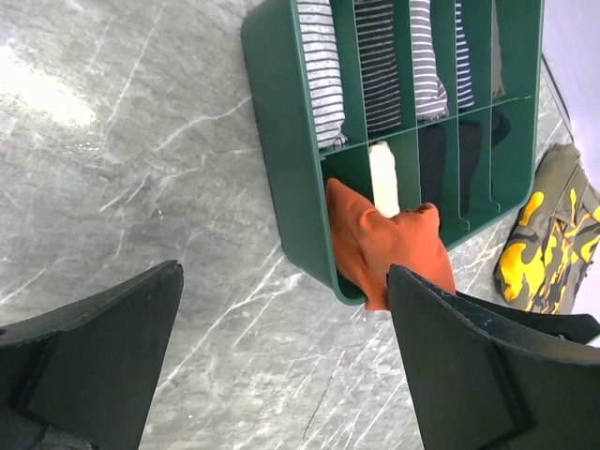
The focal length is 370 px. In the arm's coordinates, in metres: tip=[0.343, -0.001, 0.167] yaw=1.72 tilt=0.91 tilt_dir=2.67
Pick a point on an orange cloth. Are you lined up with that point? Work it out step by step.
Orange cloth: pixel (371, 243)
Where the gripper would land if it went straight down: (168, 220)
Offset right in the picture ≈ 0.092 m
Offset up in the picture ≈ -0.008 m
Picture right, in the arm's axes = (cos(yaw), sin(yaw)) = (cos(1.72), sin(1.72)) = (-0.149, 0.989)
Picture up, in the arm's axes = (-sin(yaw), cos(yaw)) = (-0.989, -0.149)
Move = offset right × picture right + offset up × picture up = 0.092 × (-0.149, 0.989) + (-0.008) × (-0.989, -0.149) = (-0.006, 0.092) m
New position = tip + move = (0.343, -0.001) + (-0.006, 0.092) = (0.337, 0.091) m
Length of the move = √((-0.006)² + 0.092²) = 0.092 m
Lined up (within 0.02 m)? 0.092 ≥ 0.02, so no
